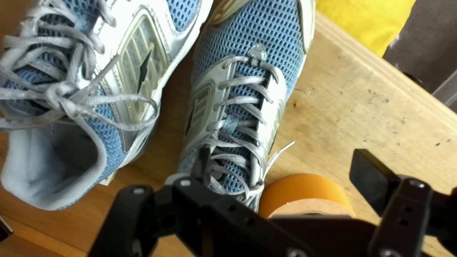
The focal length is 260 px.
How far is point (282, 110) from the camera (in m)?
0.232
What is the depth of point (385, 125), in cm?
29.7
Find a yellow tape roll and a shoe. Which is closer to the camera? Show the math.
Yellow tape roll: pixel (304, 193), depth ≈ 29.7 cm
Shoe: pixel (254, 43), depth ≈ 21.4 cm
Comparison: 21.4 < 29.7
Closer to the camera: shoe
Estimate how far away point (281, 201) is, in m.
0.302
